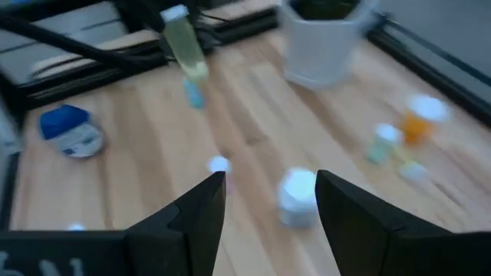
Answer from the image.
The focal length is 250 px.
Question: Q: lateral offset of the white cap seen at [428, 107] from the end effector's fingertips. No need to be exact. Reply in plain English.
Answer: Just about 24 cm to the right.

Question: Suppose you drive the end effector forward by 20 cm. Would you still come up short of the white cap seen at [428, 107]?
Answer: yes

